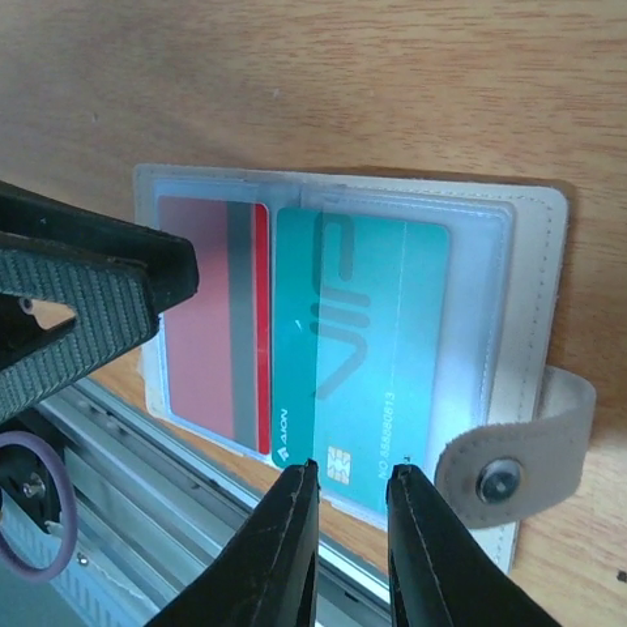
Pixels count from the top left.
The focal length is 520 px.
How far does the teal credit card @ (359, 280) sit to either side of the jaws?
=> 0.2 centimetres to the right
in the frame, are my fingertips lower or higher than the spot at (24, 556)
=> higher
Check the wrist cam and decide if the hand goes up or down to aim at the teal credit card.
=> up
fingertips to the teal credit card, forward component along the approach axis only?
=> ~5.9 centimetres
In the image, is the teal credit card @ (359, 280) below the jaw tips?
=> no
